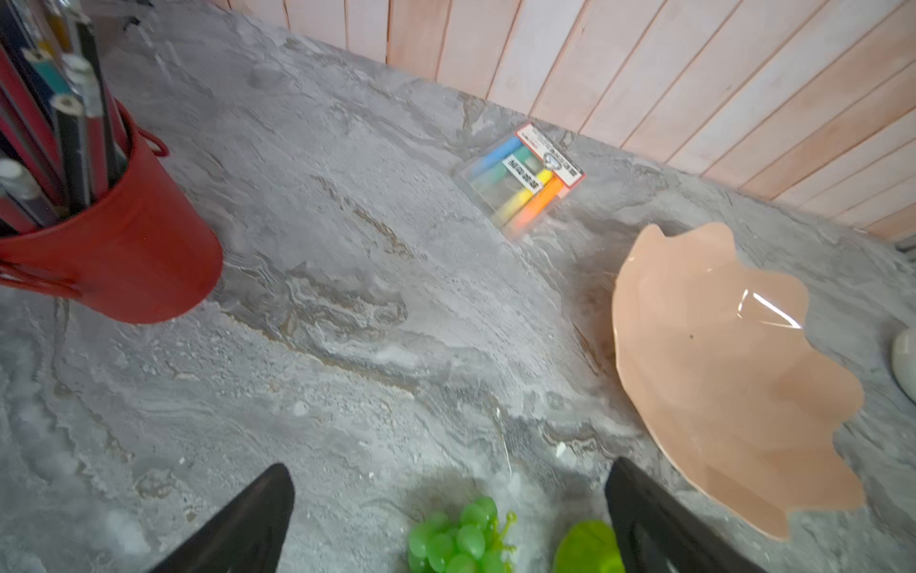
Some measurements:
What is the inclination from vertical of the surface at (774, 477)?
47 degrees
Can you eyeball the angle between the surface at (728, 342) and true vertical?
65 degrees
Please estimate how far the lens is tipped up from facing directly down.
28 degrees
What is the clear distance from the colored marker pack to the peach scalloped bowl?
3.3 inches
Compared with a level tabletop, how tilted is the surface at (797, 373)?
53 degrees
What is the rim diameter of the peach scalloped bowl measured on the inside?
9.1 inches
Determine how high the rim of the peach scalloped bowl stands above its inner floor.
2.3 inches
